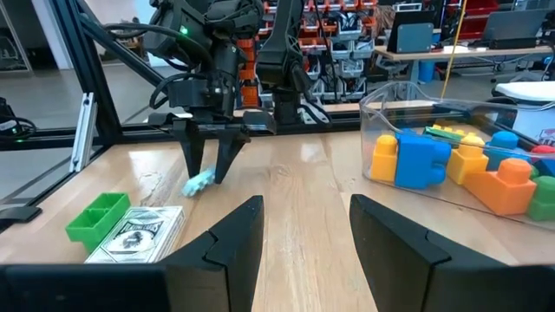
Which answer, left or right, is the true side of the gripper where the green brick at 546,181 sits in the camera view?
Right

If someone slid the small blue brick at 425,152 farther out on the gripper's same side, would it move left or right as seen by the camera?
Right

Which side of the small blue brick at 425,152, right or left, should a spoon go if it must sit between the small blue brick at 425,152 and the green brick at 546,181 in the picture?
Right

